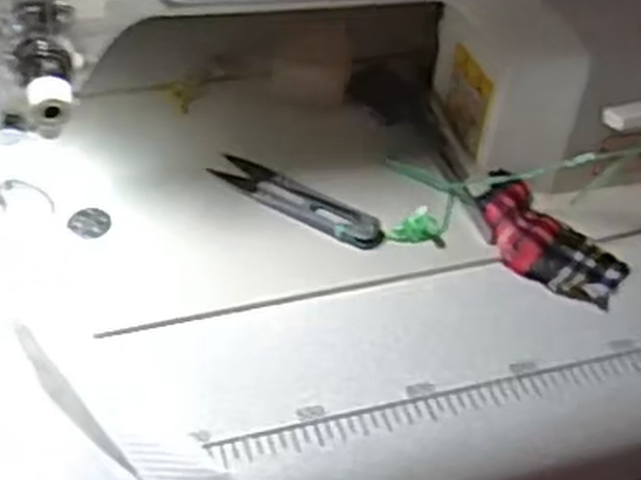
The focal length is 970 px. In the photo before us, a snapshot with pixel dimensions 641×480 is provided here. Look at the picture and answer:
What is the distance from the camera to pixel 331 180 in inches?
20.52

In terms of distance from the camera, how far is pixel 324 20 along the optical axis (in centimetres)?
56.7

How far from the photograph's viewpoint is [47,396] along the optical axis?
0.395m

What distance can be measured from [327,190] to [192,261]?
0.091 meters

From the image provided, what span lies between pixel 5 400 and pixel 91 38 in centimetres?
14.8

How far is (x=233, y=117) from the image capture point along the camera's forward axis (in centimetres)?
54.2

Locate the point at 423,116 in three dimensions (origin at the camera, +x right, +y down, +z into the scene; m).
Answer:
(0.058, -0.070, 0.545)

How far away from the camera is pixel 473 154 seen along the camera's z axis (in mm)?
516

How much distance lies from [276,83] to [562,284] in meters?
0.197

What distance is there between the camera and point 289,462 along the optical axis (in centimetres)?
40.2

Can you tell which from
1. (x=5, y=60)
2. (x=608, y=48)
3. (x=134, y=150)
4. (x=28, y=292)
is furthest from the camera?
(x=134, y=150)

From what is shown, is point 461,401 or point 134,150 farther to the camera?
point 134,150

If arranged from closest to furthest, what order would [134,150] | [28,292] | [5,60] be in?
1. [5,60]
2. [28,292]
3. [134,150]

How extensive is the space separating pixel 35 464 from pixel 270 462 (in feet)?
0.302

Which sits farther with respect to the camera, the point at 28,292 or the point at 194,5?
the point at 28,292

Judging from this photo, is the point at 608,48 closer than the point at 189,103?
Yes

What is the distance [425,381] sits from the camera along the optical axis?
1.418ft

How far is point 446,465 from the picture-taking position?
412 millimetres

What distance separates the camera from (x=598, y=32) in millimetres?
454

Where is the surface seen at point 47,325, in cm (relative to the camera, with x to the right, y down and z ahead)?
(-11.4, 3.6, 40.5)

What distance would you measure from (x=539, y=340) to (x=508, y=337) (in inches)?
0.55

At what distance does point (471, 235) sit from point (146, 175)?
170 millimetres

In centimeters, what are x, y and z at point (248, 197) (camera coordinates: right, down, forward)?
(-3.7, -2.2, 49.9)
